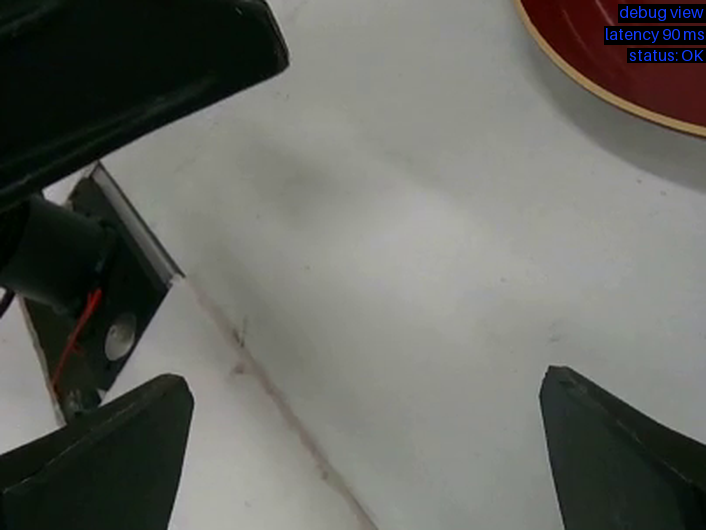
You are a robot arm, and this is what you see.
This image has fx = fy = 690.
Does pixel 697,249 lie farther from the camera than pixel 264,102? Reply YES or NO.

NO

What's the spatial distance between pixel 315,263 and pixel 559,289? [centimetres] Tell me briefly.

Around 12.9 cm.

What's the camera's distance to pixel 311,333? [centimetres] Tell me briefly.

Roughly 31.1 cm from the viewpoint.

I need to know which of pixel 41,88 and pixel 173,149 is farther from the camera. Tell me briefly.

I think pixel 173,149.

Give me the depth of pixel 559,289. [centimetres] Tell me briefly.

Somewhere near 23.4 cm.

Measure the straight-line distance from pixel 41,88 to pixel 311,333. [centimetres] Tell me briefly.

About 20.3 cm.

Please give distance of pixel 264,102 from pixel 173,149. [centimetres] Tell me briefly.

Looks like 9.1 cm.

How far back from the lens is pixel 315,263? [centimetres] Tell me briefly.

Roughly 32.7 cm.

